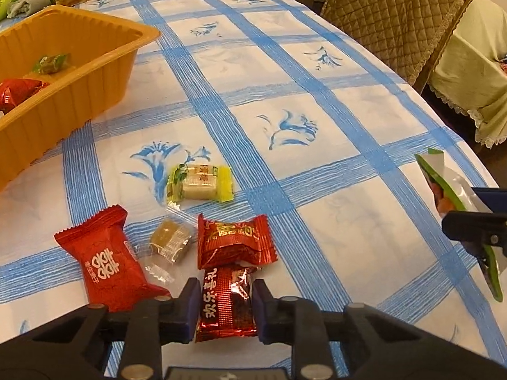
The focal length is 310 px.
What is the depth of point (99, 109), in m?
0.241
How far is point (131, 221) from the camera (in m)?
0.193
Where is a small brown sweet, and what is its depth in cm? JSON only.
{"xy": [170, 240], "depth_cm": 17.6}
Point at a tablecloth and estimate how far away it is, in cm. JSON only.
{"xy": [318, 124], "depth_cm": 26.1}
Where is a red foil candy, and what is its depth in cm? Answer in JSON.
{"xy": [236, 244], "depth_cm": 17.1}
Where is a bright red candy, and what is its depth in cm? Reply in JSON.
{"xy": [110, 261], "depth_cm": 15.0}
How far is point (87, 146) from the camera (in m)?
0.227
